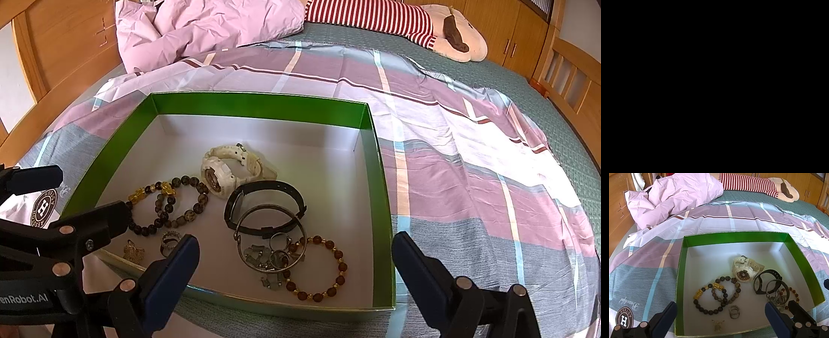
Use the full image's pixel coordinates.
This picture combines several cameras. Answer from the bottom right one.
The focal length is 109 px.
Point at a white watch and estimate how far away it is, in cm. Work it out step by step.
Pixel: (743, 268)
Opposite edges: (733, 262), (756, 276)
Span in the image = √((756 - 733)² + (276 - 262)²) = 27 px
True span ≈ 5.6 cm
Depth = focal length · true span / span in the image = 109 · 5.6 / 27 = 22.6 cm
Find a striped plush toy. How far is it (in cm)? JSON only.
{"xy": [756, 184], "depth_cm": 65.3}
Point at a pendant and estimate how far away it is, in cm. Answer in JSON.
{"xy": [718, 324], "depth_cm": 18.7}
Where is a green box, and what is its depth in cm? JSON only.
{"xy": [736, 237], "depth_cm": 24.5}
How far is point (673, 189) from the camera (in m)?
0.39
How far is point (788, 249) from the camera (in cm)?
25.4
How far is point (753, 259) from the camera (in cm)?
27.5
